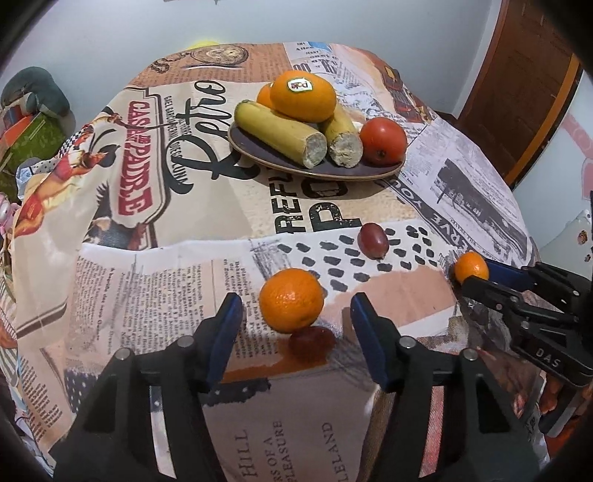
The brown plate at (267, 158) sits 187 millimetres from the camera.
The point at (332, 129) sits 196 millimetres from the camera.
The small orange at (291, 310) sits 115 millimetres from the camera.
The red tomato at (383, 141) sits 185 millimetres from the camera.
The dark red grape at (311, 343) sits 122 millimetres from the camera.
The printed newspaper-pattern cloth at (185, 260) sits 152 millimetres from the camera.
